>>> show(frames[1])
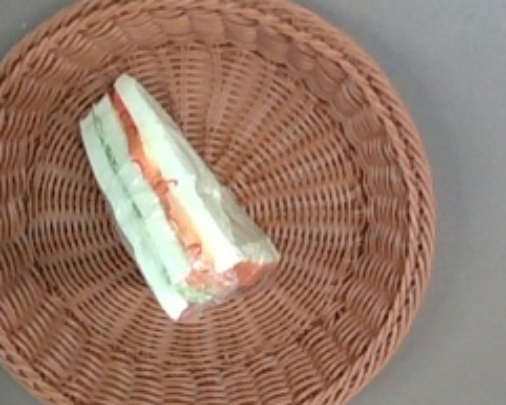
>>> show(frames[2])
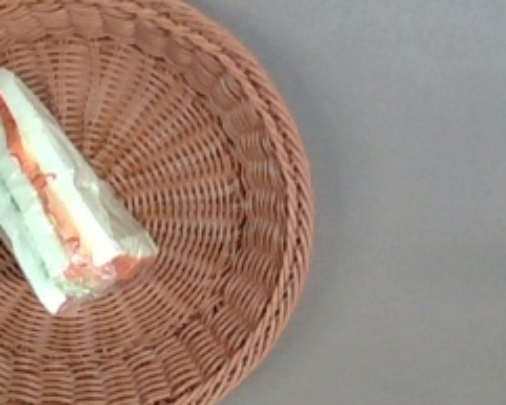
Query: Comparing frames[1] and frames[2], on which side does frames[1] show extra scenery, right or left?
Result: Left.
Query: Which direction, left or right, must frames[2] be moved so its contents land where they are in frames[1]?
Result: Right.
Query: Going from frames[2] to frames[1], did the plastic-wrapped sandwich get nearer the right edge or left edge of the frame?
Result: Right edge.
